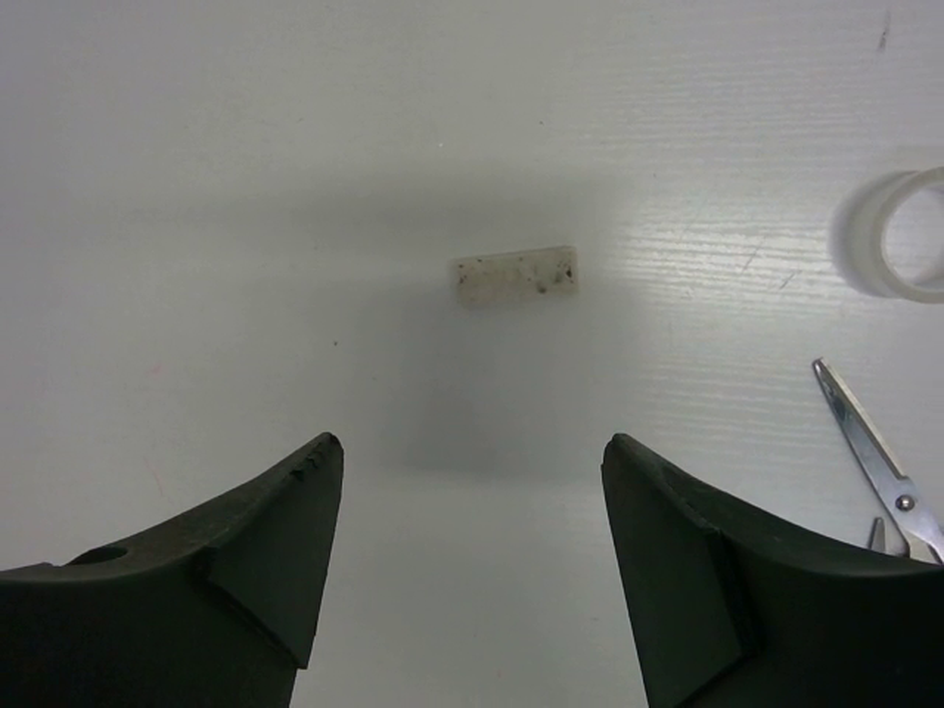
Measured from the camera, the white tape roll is 0.233 m away.
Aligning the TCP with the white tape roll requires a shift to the right.
